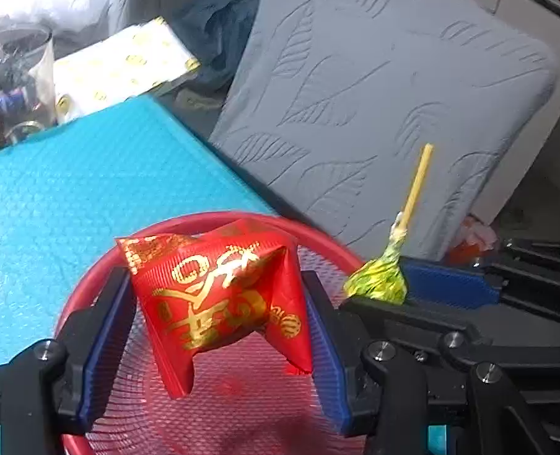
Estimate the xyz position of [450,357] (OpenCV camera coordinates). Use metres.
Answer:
(0.055, 0.042, 0.108)

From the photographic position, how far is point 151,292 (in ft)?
0.32

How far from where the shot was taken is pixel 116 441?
155 mm

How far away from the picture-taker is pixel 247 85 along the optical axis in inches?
21.75

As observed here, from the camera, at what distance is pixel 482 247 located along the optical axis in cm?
143.3

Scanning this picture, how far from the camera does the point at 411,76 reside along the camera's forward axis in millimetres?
455

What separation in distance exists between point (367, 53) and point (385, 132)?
111 millimetres

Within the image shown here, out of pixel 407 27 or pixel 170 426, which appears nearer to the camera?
pixel 170 426

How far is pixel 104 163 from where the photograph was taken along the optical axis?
0.930 feet

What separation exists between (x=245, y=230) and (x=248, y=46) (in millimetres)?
505

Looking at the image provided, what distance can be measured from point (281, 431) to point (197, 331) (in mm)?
142

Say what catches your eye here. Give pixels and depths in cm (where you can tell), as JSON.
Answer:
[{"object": "green-wrapped lollipop", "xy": [376, 286], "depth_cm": 14.9}, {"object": "grey leaf-patterned cushion", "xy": [379, 106], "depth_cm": 48.2}, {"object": "glass cup", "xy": [13, 88]}]

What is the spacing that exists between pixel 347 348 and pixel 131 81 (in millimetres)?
362

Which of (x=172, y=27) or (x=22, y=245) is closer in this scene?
(x=22, y=245)

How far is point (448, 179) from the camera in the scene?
463 millimetres

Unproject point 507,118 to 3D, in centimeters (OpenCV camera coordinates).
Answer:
(28.9, -12.1, 40.0)

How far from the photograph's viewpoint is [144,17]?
44.5cm

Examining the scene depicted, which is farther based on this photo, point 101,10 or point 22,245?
point 101,10
